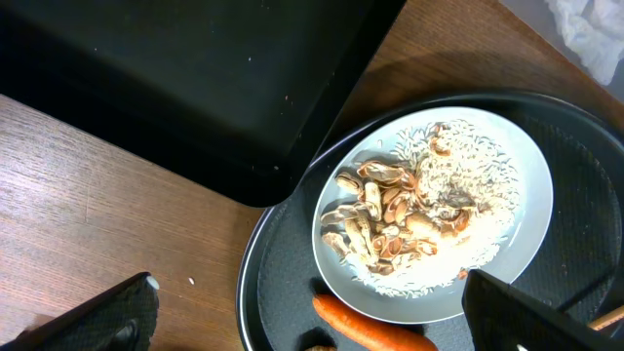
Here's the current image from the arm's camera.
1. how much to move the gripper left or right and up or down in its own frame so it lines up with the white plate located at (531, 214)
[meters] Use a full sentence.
In the gripper's own frame, pointing the fingers straight at the white plate located at (531, 214) calls for a shift of 0.178 meters right and 0.068 meters down.
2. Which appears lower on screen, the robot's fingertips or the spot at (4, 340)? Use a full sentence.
In the 2D image, the spot at (4, 340) appears lower than the robot's fingertips.
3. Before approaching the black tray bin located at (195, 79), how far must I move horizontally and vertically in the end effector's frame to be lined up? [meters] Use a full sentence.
The alignment correction needed for the black tray bin located at (195, 79) in the tool frame is 0.078 meters left and 0.037 meters up.
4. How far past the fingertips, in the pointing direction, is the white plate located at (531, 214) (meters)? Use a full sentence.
Moving straight along its axis, the tool tip reaches the level of the white plate located at (531, 214) after 0.144 meters.
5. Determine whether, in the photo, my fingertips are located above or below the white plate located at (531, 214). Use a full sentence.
The fingertips appear below the white plate located at (531, 214) in the photo.
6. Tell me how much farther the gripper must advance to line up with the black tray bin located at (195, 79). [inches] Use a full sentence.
The gripper's remaining advance to be level with the black tray bin located at (195, 79) is 5.8 inches.
